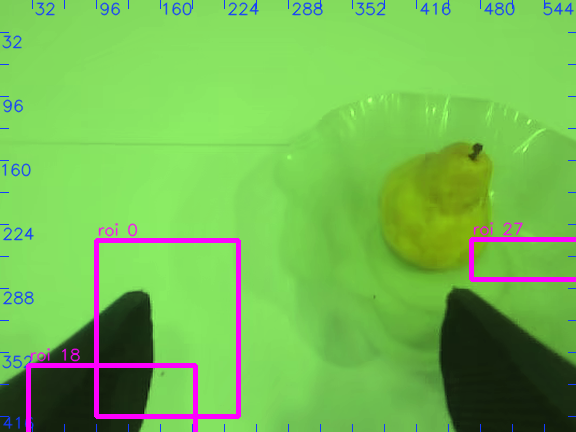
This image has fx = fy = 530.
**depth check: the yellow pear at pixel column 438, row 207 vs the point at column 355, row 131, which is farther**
the point at column 355, row 131

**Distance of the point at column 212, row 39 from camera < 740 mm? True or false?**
true

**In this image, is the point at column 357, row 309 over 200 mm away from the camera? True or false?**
true

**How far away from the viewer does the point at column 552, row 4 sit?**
roughly 558 mm

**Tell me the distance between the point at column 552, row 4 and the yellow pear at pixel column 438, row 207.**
roughly 388 mm

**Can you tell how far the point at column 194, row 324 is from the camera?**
roughly 307 mm

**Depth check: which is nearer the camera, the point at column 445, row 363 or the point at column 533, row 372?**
the point at column 533, row 372

